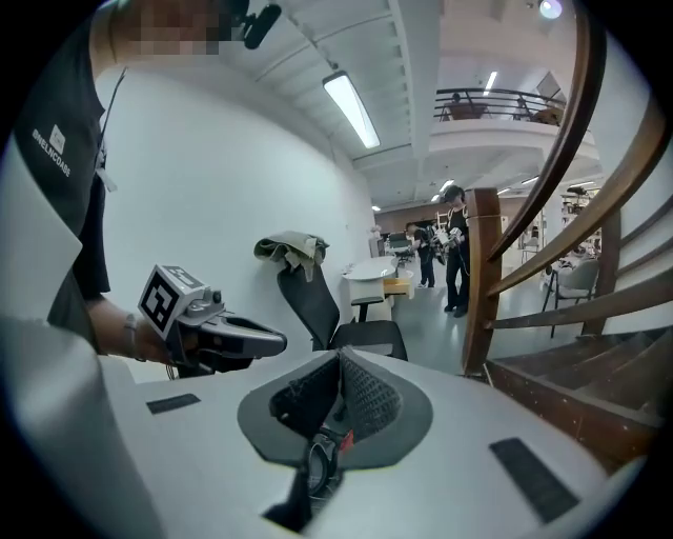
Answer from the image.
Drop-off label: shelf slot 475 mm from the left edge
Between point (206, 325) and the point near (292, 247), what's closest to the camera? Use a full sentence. Between point (206, 325) and the point near (292, 247), the one closer to the camera is point (206, 325).
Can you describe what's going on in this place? This is a bright indoor workspace with white walls, ceiling lights and a wooden staircase leading up. A person on the left holds a gripper-like device with a black-and-white marker cube on it, close to an office chair. Farther back, a couple of people in dark clothes stand near desks and chairs.
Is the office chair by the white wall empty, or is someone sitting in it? Nobody is sitting in it, though a garment is draped over its back.
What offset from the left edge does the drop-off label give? 475 mm
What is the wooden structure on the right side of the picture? It is a staircase with curved wooden railings.
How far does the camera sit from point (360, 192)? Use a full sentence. Seen from the camera, point (360, 192) lies at a depth of 3.01 metres.
